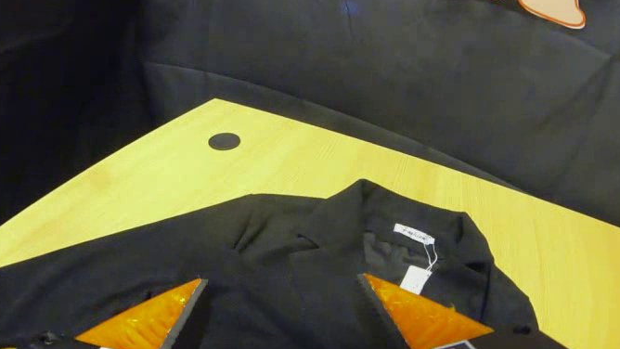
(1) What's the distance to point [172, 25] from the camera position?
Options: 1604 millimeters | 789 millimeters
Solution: 789 millimeters
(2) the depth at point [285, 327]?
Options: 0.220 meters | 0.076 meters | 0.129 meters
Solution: 0.220 meters
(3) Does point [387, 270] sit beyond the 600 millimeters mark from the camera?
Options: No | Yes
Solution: No
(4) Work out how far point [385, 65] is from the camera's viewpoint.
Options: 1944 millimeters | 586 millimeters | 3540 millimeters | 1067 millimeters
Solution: 586 millimeters
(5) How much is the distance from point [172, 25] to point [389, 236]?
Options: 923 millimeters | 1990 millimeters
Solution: 923 millimeters
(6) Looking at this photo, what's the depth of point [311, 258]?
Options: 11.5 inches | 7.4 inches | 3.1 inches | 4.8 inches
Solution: 11.5 inches
